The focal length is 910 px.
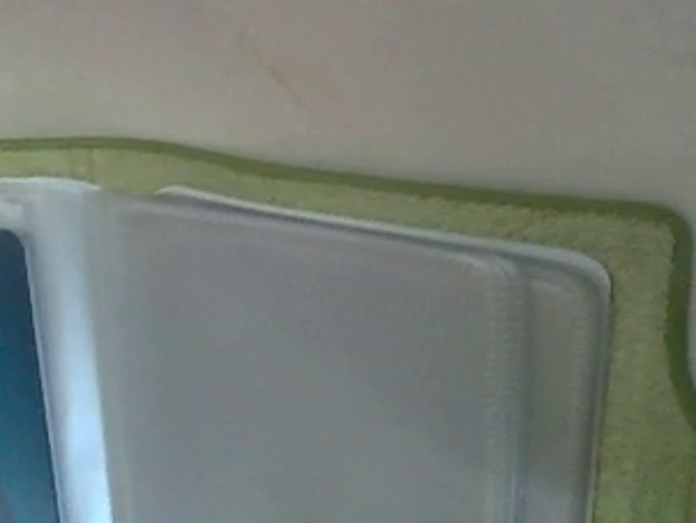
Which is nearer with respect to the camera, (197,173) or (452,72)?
(452,72)

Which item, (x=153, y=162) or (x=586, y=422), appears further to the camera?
(x=153, y=162)

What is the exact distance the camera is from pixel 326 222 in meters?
0.119

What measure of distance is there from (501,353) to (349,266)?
2.3 centimetres

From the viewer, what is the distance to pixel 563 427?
0.108 meters

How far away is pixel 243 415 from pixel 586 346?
0.188ft

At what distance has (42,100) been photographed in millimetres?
144

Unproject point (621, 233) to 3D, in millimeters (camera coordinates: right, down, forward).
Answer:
(29, -3, 97)

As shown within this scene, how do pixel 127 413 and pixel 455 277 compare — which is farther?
pixel 127 413

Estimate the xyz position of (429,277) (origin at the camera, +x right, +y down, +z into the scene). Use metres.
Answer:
(0.010, 0.002, 0.112)

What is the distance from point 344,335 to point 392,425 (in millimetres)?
14

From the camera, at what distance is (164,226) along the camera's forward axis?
0.136 m

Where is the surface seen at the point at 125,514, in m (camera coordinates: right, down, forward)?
(-0.040, 0.045, 0.160)

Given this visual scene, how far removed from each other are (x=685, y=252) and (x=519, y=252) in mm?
18

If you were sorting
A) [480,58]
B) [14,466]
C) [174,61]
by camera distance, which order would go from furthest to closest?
1. [14,466]
2. [174,61]
3. [480,58]

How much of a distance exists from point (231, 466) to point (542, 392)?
57 millimetres

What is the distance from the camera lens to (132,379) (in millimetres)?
151

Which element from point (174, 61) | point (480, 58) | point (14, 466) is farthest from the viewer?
point (14, 466)

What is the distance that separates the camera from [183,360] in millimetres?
143

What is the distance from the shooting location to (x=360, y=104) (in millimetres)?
111

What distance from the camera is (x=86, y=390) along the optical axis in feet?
0.488

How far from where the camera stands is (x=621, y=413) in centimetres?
10.4

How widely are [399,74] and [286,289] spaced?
0.035m
